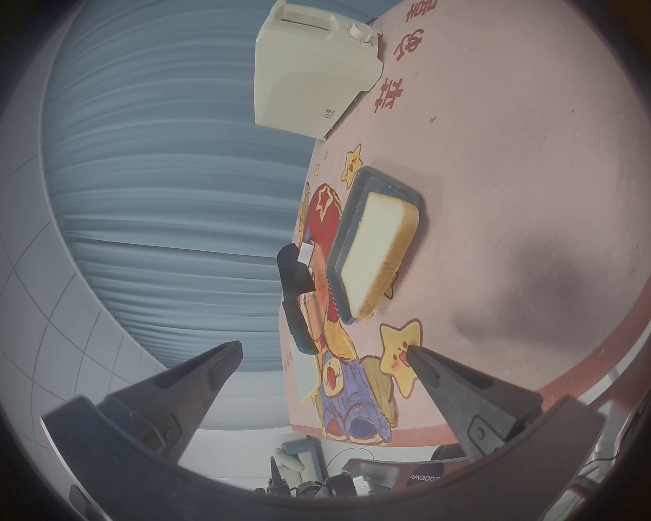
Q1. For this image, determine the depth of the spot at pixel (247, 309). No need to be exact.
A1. Its depth is about 157 cm.

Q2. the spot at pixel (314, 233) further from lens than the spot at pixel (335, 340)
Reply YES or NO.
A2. YES.

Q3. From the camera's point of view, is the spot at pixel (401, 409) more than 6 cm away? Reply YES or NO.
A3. YES.

